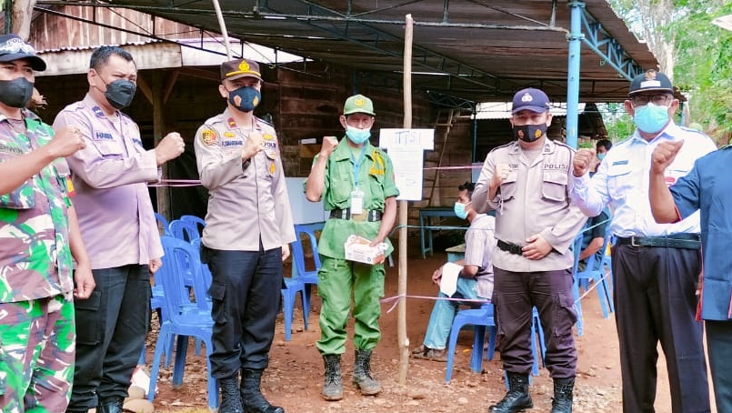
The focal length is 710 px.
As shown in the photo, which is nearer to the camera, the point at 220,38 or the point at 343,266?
the point at 343,266

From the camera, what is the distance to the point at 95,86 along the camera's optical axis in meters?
3.37

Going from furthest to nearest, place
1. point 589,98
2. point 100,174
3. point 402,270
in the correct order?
point 589,98, point 402,270, point 100,174

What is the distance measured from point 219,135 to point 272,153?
1.02 ft

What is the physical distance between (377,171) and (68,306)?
2.12 metres

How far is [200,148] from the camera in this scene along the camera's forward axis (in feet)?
12.8

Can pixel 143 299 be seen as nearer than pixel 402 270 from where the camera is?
Yes

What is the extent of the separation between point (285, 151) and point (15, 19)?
5707 millimetres

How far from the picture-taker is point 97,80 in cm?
334

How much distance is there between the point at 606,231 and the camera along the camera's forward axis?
7.05 metres

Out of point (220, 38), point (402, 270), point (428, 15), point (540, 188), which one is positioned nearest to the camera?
point (540, 188)

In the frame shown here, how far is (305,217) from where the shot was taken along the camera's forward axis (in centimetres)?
913

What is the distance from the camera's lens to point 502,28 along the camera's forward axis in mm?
5541

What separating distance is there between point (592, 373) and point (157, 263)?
10.5 feet

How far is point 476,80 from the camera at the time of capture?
10388 millimetres

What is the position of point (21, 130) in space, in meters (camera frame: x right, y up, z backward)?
(-1.36, 0.30, -2.92)

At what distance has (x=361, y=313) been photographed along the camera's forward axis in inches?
178

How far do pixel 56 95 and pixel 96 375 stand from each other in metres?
8.66

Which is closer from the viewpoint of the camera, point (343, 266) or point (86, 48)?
point (343, 266)

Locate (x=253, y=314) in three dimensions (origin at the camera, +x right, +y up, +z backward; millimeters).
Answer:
(-624, -603, -3985)

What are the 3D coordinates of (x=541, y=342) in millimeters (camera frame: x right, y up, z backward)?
(1303, -1008, -5140)

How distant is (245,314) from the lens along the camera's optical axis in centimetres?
400

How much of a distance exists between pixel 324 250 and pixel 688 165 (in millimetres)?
2193
